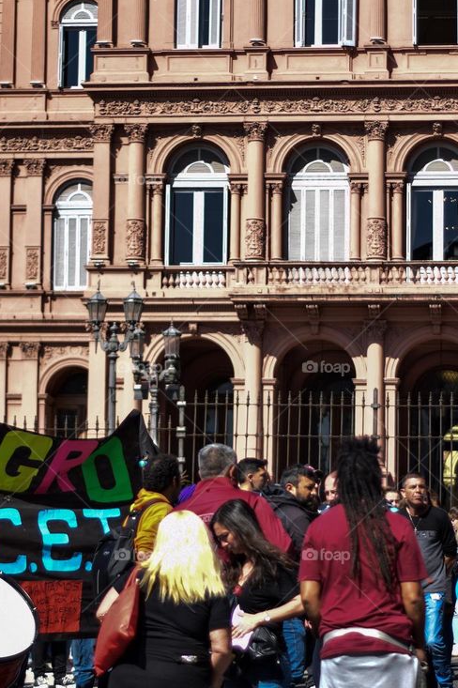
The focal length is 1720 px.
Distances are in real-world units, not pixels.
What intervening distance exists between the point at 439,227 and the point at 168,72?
22.0 feet

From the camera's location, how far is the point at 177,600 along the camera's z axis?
26.7ft

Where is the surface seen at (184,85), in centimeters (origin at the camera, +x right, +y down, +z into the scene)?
(-95, -551, 3668)

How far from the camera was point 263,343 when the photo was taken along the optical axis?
3569 centimetres

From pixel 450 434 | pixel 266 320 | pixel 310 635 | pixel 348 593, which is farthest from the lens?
pixel 266 320

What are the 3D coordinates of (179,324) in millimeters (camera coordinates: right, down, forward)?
(-1036, -415, 36239)

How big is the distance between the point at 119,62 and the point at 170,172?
103 inches

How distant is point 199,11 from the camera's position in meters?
37.3

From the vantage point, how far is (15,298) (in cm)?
4036

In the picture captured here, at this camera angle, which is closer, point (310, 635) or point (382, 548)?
point (382, 548)

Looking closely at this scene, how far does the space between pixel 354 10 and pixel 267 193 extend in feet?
14.4

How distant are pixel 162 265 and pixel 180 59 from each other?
450 cm

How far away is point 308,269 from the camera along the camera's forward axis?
35549 millimetres

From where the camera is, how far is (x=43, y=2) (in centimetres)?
4103

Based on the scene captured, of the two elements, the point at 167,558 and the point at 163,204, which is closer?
the point at 167,558

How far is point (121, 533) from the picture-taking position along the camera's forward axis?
11084mm

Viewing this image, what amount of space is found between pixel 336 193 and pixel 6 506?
24104 millimetres

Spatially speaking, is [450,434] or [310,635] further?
[450,434]

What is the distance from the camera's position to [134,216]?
36557mm

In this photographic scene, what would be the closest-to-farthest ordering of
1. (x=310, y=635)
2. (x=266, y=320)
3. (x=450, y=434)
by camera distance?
(x=310, y=635) < (x=450, y=434) < (x=266, y=320)

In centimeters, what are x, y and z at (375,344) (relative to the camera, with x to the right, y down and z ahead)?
(301, 0, 3521)

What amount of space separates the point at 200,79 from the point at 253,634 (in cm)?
2844

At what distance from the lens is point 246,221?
36.3 meters
